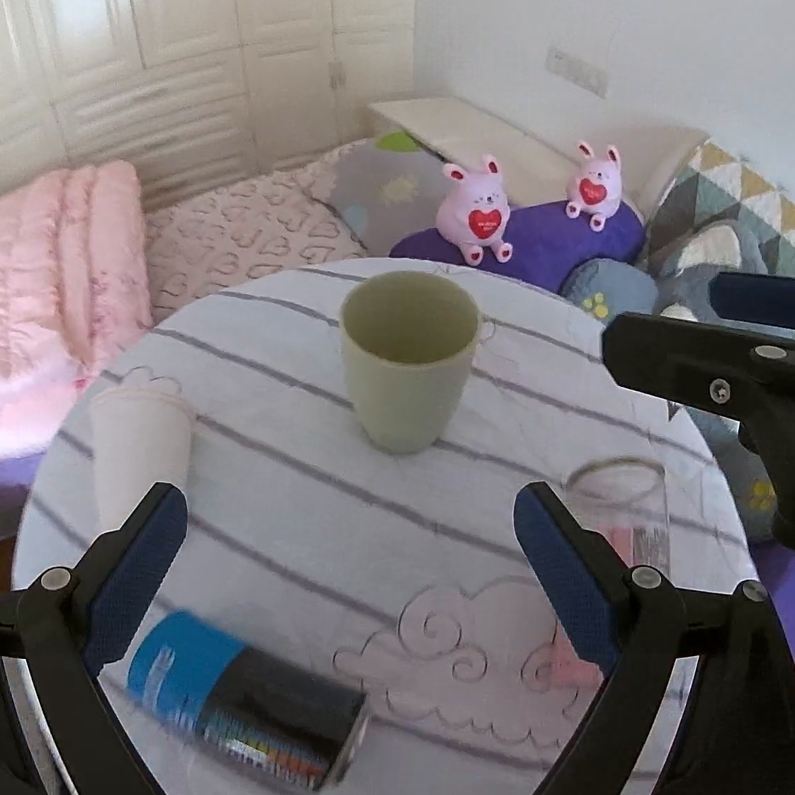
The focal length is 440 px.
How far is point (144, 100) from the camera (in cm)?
132.2
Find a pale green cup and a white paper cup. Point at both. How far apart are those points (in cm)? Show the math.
Pale green cup: pixel (410, 326), depth ≈ 25.8 cm
White paper cup: pixel (142, 419), depth ≈ 23.2 cm
Difference across the image ≈ 16.5 cm
Depth difference = 25.8 - 23.2 = 2.6 cm
Total distance = sqrt(difference across the image^2 + depth difference^2) = sqrt(16.5^2 + 2.6^2) = 16.7 cm
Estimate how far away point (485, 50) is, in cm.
121.2
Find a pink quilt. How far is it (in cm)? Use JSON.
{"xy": [1, 313], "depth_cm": 64.2}
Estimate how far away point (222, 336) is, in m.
0.351
